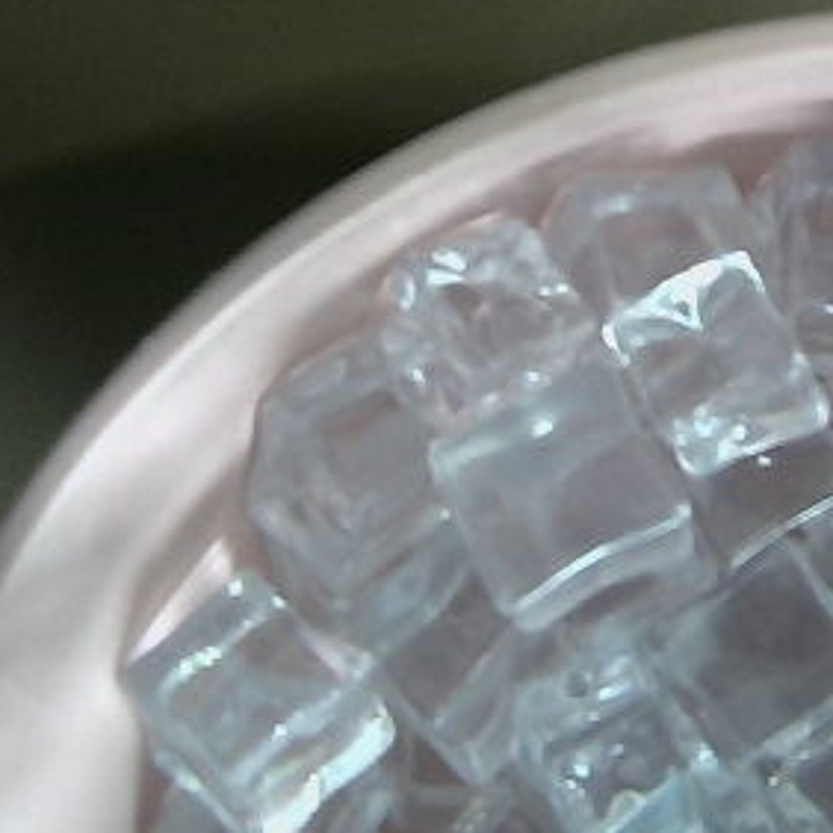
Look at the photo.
> How much jaw opening does the ice at (261, 716) require? Report lengths in centimeters. No need to be exact.
3 cm
